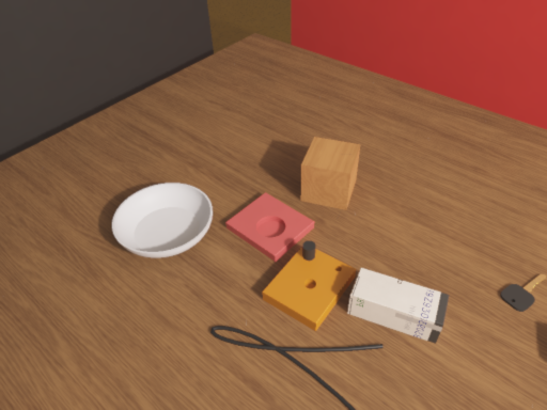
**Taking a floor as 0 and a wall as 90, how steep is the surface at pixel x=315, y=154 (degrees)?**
0 deg

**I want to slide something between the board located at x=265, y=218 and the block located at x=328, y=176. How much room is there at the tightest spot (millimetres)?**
24mm

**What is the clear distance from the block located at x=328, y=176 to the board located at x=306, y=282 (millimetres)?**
75mm

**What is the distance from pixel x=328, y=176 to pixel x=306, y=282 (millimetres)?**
126mm

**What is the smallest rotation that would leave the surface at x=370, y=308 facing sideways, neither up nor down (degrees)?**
0 deg

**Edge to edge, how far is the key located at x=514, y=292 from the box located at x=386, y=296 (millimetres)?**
63mm

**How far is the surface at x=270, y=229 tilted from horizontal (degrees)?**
0 deg

